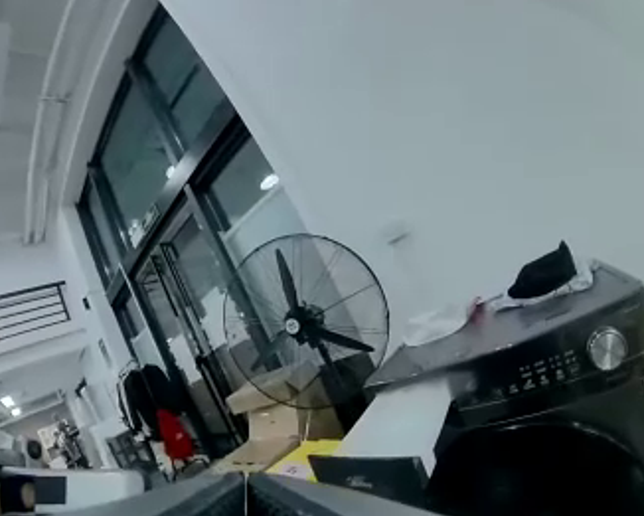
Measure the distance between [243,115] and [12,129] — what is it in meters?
4.079

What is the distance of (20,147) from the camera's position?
3.124 metres

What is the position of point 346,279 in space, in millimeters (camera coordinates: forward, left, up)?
(1275, -104, -88)

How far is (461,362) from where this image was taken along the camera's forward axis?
54.5 cm

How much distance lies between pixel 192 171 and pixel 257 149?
23.53 inches

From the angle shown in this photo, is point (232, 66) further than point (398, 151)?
Yes

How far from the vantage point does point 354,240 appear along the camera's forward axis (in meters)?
1.491

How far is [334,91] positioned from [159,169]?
2.358 m

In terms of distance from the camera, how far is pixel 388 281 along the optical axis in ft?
4.665

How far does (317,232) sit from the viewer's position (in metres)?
1.587

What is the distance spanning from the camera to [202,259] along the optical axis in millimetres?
2672

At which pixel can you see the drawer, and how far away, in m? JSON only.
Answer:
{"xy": [396, 445], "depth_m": 0.432}

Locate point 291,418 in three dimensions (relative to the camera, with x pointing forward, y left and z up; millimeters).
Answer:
(1558, 147, -916)

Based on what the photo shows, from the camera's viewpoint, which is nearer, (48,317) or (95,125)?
(95,125)

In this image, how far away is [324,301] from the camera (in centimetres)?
133.3

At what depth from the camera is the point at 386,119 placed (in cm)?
135.4

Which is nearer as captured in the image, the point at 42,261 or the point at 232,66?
the point at 232,66

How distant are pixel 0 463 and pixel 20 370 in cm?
586.6
